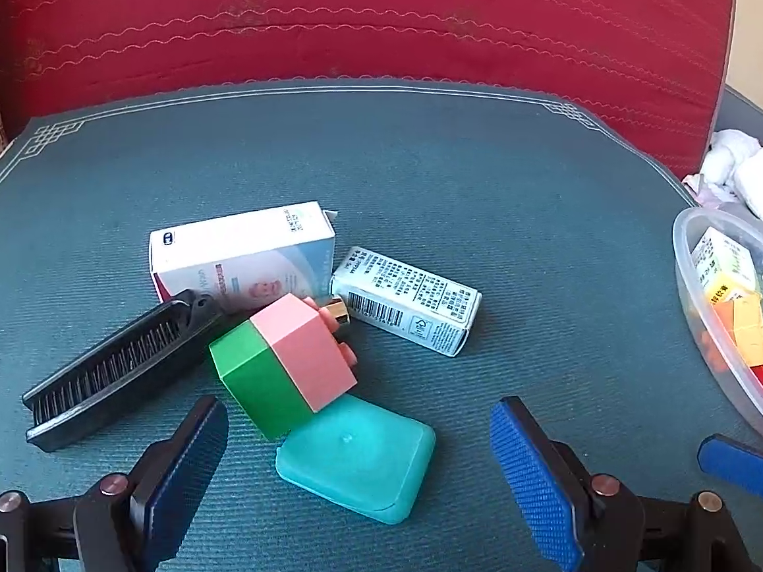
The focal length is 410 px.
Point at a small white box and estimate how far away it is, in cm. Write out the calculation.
Pixel: (429, 310)
Endpoints: (333, 275), (471, 326)
Size in the image = √((471 - 333)² + (326 - 275)²) = 147 px
True size ≈ 6.3 cm
Distance = focal length · true size / size in the image = 410 · 6.3 / 147 = 17.6 cm
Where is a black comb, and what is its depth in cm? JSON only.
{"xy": [137, 360], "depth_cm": 13.5}
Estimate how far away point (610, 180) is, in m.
0.330
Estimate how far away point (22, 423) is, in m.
0.129
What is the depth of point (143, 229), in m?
0.223
